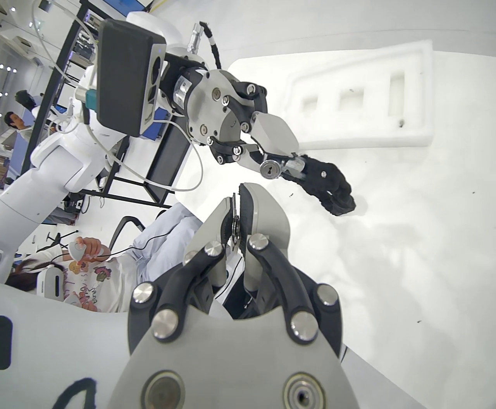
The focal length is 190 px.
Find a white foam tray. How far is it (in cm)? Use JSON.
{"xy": [368, 112], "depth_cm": 36.3}
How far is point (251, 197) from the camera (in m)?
0.106
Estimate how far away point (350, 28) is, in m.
1.045
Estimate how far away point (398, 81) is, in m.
0.341
